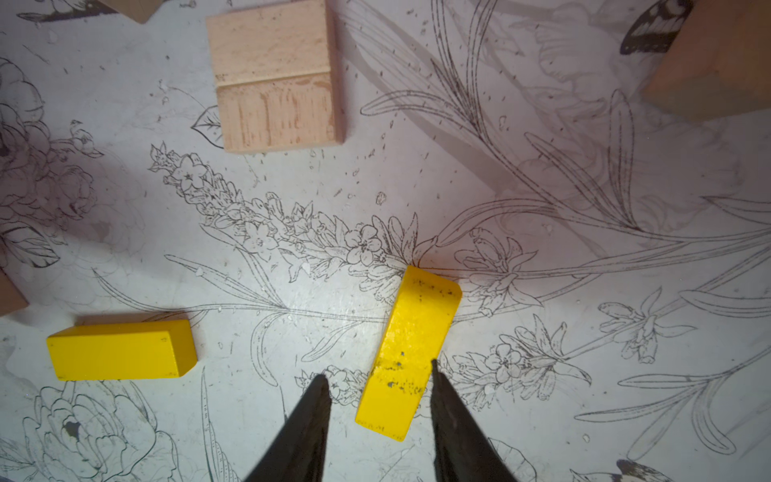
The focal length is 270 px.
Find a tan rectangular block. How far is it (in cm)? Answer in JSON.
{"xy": [274, 41], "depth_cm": 12.6}
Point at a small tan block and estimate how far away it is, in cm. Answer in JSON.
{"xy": [274, 114], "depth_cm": 13.2}
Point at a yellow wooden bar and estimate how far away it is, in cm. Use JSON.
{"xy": [429, 295], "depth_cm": 13.7}
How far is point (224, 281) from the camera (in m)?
0.167
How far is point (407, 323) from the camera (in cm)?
14.2
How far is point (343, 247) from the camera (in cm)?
15.4
